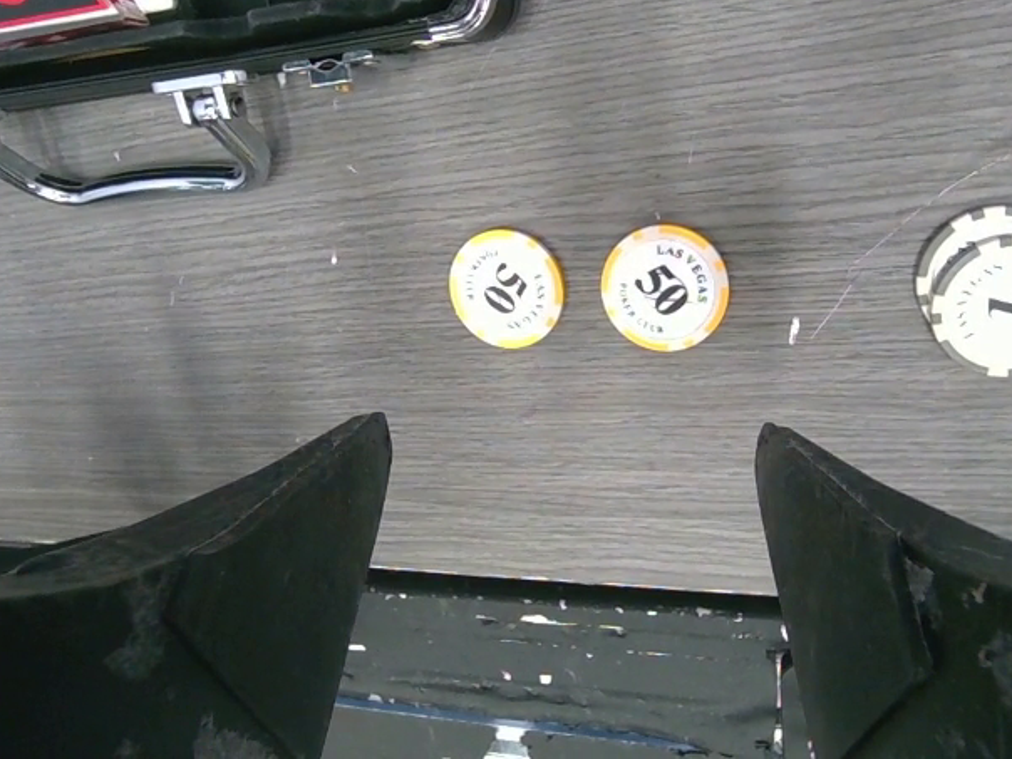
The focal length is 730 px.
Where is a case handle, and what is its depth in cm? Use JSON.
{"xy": [205, 96], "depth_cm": 21.4}
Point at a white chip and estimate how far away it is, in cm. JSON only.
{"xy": [1009, 319], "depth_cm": 19.8}
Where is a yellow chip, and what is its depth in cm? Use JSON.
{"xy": [664, 272], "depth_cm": 22.3}
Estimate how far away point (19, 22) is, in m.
0.220
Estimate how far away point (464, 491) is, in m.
0.273
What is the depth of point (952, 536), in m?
0.088
